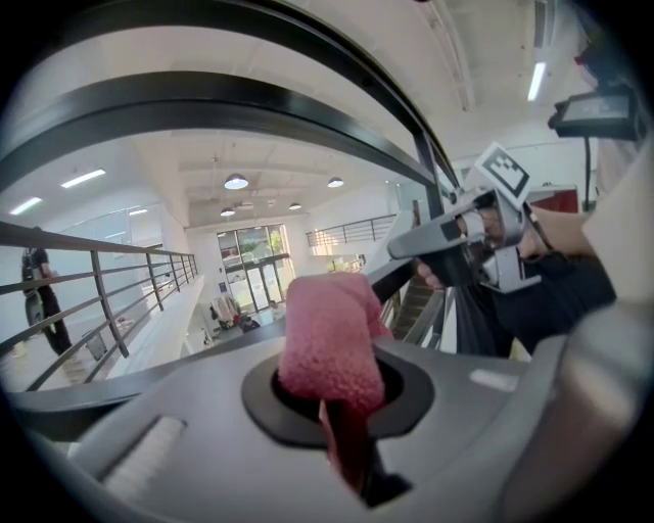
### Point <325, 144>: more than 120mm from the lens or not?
yes

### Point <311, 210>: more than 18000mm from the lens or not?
no

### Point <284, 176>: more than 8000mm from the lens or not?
no

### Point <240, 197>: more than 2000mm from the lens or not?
yes

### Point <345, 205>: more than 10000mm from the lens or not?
no

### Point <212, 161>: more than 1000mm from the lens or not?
yes

